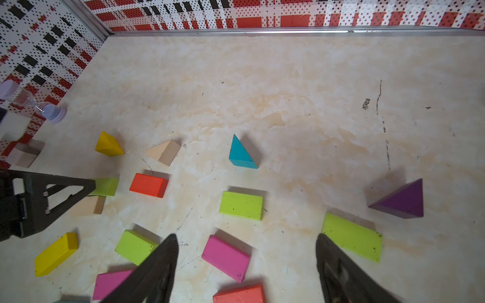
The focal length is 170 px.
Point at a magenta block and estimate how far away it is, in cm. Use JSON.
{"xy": [221, 254], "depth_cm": 22.0}
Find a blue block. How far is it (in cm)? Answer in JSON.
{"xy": [240, 157], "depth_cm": 25.1}
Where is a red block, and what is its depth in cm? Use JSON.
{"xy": [149, 185], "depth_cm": 28.5}
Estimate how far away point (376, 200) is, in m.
0.219
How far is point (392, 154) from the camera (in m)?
0.235
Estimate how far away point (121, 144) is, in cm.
35.6
